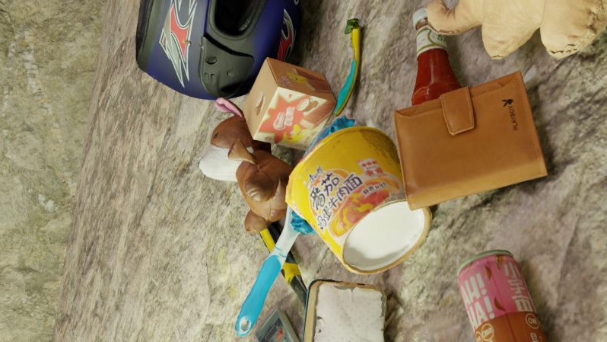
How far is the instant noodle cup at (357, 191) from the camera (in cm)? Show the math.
Opposite edges: (313, 147), (413, 251)
True size across the view ≈ 15.8 cm
Apparent size = √((413 − 313)² + (251 − 147)²) = 144 px
Focal length ≈ 700 px
Depth = focal length × true size ÷ apparent size = 700 × 15.8 ÷ 144 = 76.8 cm
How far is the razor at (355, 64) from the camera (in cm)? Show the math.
Opposite edges: (354, 18), (340, 114)
True size across the view ≈ 13.1 cm
Apparent size = √((354 − 340)² + (114 − 18)²) = 97 px
Depth = focal length × true size ÷ apparent size = 700 × 13.1 ÷ 97 = 94.5 cm
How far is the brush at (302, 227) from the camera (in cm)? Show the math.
Opposite edges: (341, 117), (248, 334)
True size across the view ≈ 31.0 cm
Apparent size = √((341 − 248)² + (334 − 117)²) = 236 px
Depth = focal length × true size ÷ apparent size = 700 × 31.0 ÷ 236 = 91.9 cm
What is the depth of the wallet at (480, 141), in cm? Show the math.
Opposite edges: (400, 160), (535, 124)
True size across the view ≈ 13.2 cm
Apparent size = √((535 − 400)² + (160 − 124)²) = 140 px
Depth = focal length × true size ÷ apparent size = 700 × 13.2 ÷ 140 = 66.0 cm
